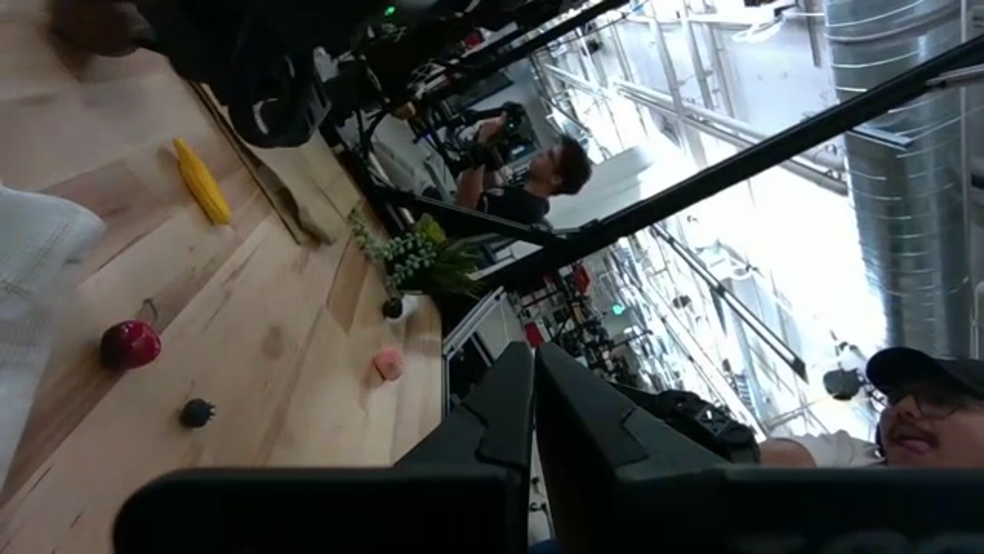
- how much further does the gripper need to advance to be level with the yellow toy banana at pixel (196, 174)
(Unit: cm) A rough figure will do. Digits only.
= 26
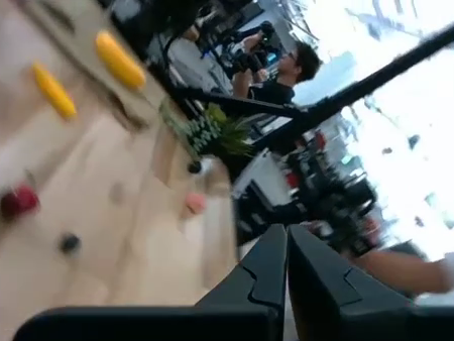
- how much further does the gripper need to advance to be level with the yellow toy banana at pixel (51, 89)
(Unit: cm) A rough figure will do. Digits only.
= 26
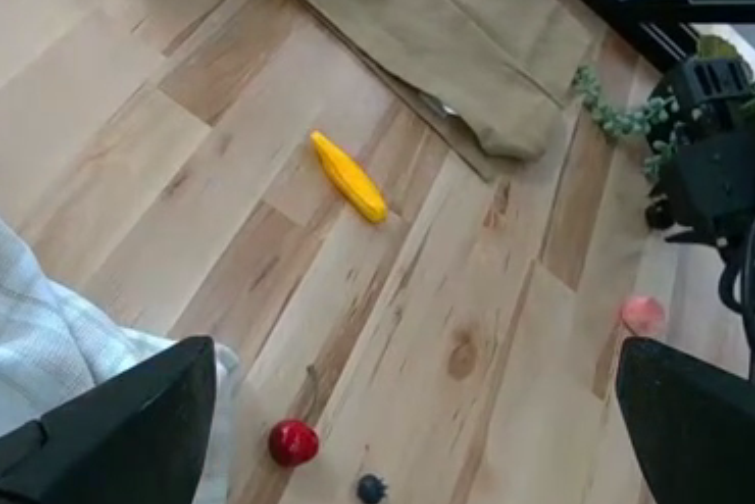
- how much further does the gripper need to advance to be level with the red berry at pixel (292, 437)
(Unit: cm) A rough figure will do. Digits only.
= 17
